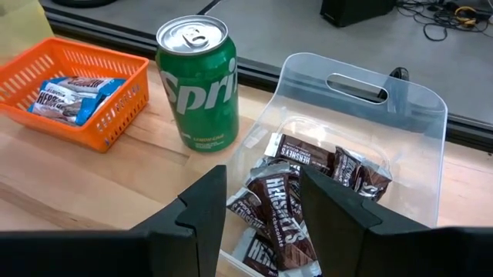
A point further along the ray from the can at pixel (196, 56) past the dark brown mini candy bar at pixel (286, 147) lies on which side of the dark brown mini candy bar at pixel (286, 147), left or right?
right

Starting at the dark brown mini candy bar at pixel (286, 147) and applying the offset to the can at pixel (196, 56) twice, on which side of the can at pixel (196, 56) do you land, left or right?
left

